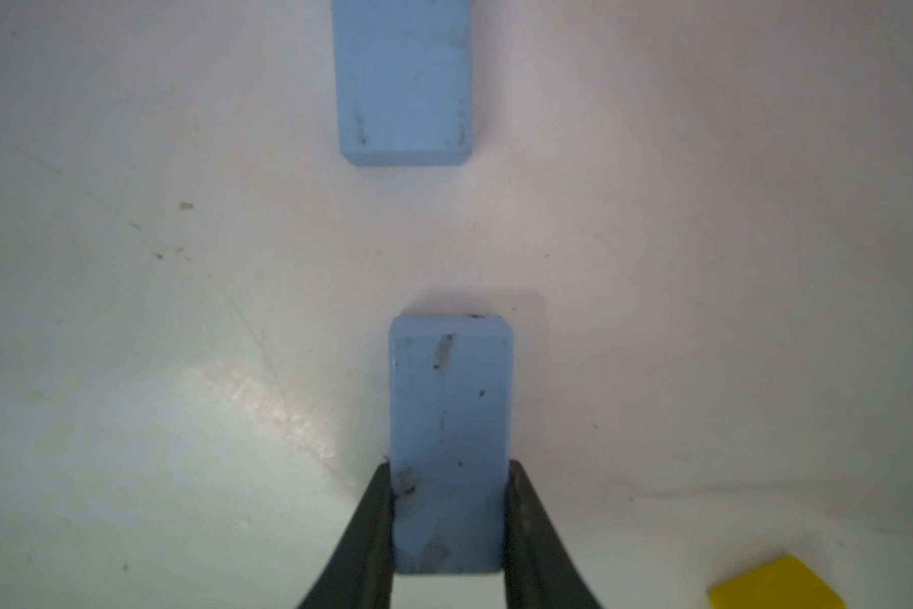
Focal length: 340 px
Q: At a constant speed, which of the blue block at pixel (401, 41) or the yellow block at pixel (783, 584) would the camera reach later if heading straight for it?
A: the yellow block
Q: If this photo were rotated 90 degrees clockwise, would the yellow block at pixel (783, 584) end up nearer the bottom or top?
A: bottom
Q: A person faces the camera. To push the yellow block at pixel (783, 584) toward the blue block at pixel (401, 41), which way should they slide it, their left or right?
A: right
